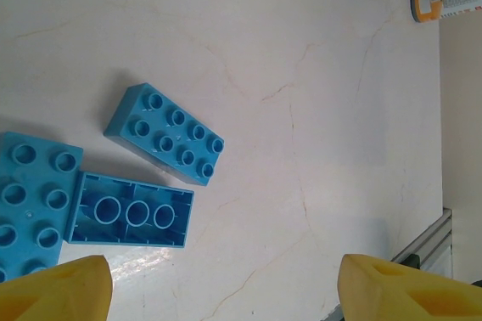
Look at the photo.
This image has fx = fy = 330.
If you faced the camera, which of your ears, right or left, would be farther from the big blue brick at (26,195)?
left
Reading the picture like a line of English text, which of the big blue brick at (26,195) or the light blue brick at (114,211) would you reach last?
the light blue brick
